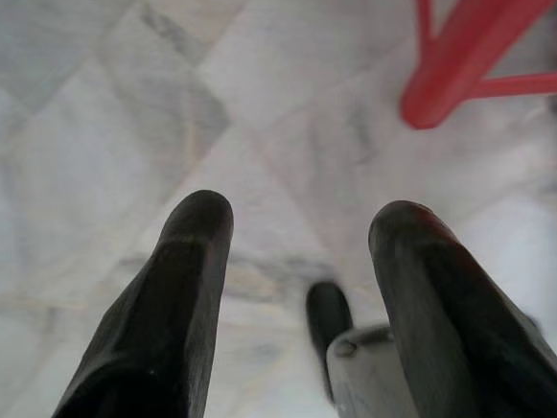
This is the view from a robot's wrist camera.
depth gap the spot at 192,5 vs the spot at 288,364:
15.1 cm
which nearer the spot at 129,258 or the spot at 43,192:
the spot at 129,258
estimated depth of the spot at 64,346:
66.6 cm
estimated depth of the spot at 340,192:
64.5 cm
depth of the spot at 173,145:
69.6 cm
